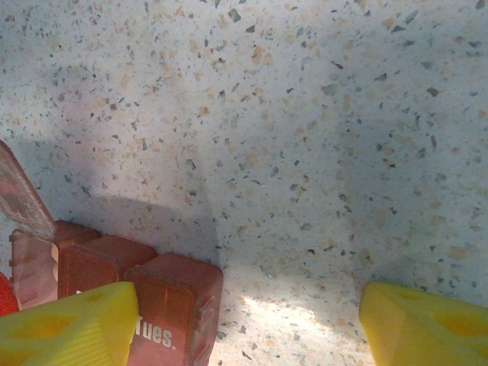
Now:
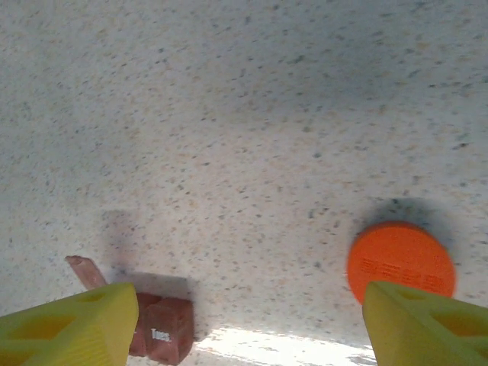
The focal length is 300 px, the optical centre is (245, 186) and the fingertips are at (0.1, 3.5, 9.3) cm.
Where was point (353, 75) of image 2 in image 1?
out of view
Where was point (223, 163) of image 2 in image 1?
out of view
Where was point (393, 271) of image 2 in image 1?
out of view
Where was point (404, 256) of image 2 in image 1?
out of view
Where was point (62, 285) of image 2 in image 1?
out of view
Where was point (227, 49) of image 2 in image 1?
out of view
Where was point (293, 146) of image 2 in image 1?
out of view
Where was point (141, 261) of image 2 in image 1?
[123, 174]
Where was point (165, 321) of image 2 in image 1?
[169, 305]
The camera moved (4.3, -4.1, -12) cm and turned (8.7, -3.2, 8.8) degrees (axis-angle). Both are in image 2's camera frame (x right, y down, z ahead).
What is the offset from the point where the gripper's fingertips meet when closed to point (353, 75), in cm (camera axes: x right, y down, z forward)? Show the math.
Same point in image 1: out of view, so can't triangulate
Depth by eye ≈ 17.3 cm
Right of the camera = (x - centre x) * depth / focal length = (353 - 245) * 17.3 / 300 = 6.2 cm
Down from the camera = (y - centre y) * depth / focal length = (75 - 186) * 17.3 / 300 = -6.4 cm
Offset = (right, down, depth) - fingertips = (6.2, -6.4, 17.3) - (0.1, 3.5, 9.3) = (6.1, -9.9, 8.0) cm
Between the fingers? no
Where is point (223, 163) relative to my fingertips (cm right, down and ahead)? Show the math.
Same point in image 1: out of view, so can't triangulate
Depth by eye ≈ 20.8 cm
Right of the camera = (x - centre x) * depth / focal length = (223 - 245) * 20.8 / 300 = -1.5 cm
Down from the camera = (y - centre y) * depth / focal length = (163 - 186) * 20.8 / 300 = -1.6 cm
Offset = (right, down, depth) - fingertips = (-1.5, -1.6, 20.8) - (0.1, 3.5, 9.3) = (-1.6, -5.1, 11.5) cm
Between the fingers? no
